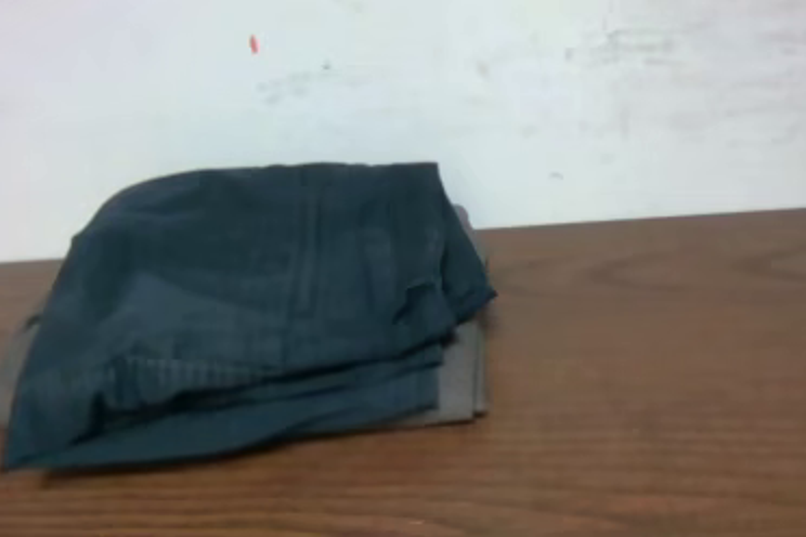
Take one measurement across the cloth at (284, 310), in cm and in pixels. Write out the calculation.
Actual span ≈ 25.9 cm
Edges: (40, 325), (490, 298)
Apparent span = sqrt((490 - 40)^2 + (325 - 298)^2) = 451 px
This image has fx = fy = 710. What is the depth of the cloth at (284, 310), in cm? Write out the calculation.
Distance from the camera = focal length * actual span / apparent span = 710 * 25.9 / 451 = 40.8 cm
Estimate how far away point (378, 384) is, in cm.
39.3
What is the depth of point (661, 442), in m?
0.366
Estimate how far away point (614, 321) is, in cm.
47.0
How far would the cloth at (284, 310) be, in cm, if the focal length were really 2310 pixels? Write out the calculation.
Distance from the camera = focal length * actual span / apparent span = 2310 * 25.9 / 451 = 132.7 cm
